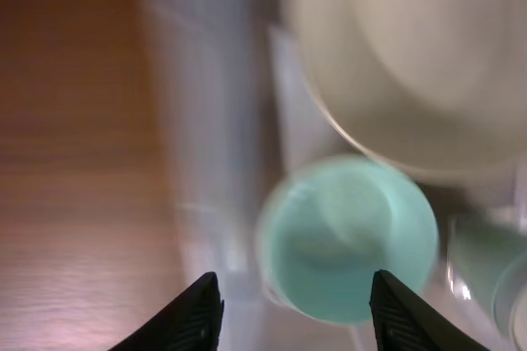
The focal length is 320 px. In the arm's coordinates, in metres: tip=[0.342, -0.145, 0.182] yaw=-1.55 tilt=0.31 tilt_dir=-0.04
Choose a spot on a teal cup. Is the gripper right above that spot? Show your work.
Teal cup: pixel (347, 227)
Spot straight below the gripper: (293, 183)
Gap right in the image: about 0.050 m
Gap up in the image: about -0.040 m
Image right, in the arm's axes = (cos(yaw), sin(yaw)) = (cos(-1.55), sin(-1.55)) = (0.021, -1.000)
Image up, in the arm's axes = (-sin(yaw), cos(yaw)) = (1.000, 0.021)
Move = gap right * image right + gap up * image up = 0.050 * (0.021, -1.000) + (-0.040) * (1.000, 0.021) = (-0.039, -0.051) m
Target = tip + move = (0.342, -0.145) + (-0.039, -0.051) = (0.303, -0.196) m
Length of the move = sqrt((-0.039)^2 + (-0.051)^2) = 0.064 m
Lined up (within 0.02 m)? 0.064 >= 0.02, so no
